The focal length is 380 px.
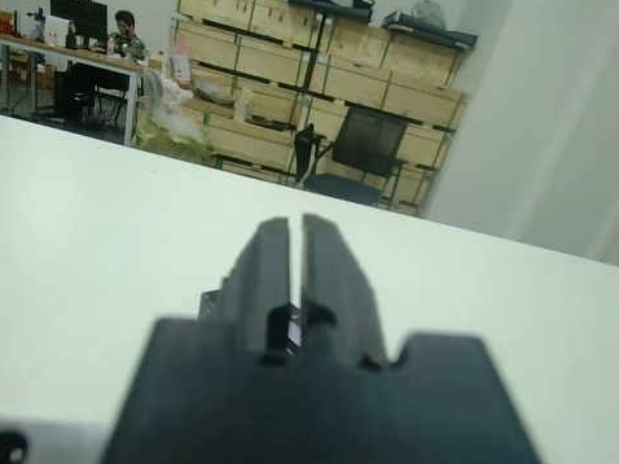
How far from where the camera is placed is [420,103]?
2865 millimetres

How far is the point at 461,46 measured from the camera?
288.9cm

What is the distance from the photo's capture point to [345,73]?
2.796 metres

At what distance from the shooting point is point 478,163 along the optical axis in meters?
2.732

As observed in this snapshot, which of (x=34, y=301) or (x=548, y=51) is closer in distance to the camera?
(x=34, y=301)

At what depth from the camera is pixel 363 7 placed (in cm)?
269.7

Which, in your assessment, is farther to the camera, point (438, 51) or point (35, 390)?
point (438, 51)

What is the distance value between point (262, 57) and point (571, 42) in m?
2.009

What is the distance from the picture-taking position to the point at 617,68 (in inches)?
96.80

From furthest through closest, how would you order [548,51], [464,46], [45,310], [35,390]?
[464,46] → [548,51] → [45,310] → [35,390]

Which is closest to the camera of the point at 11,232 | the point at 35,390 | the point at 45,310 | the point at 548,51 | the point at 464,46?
the point at 35,390

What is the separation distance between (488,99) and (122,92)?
3.019 m

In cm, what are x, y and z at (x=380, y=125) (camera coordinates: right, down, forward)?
(46.4, -70.4, 259.6)

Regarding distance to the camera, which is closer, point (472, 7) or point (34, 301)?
point (34, 301)

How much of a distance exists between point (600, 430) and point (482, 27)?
3.078 meters

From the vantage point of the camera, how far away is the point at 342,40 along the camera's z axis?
290.9 cm

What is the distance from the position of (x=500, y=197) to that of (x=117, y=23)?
3621mm

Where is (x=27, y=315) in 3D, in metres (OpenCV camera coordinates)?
(-0.169, 0.050, 0.219)

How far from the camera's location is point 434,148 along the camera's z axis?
297.9 cm

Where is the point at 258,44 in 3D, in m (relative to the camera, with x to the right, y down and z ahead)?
(-0.379, -1.375, 2.889)

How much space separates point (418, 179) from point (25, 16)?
132.07 inches

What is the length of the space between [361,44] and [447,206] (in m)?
1.348

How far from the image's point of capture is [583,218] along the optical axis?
280.0 cm
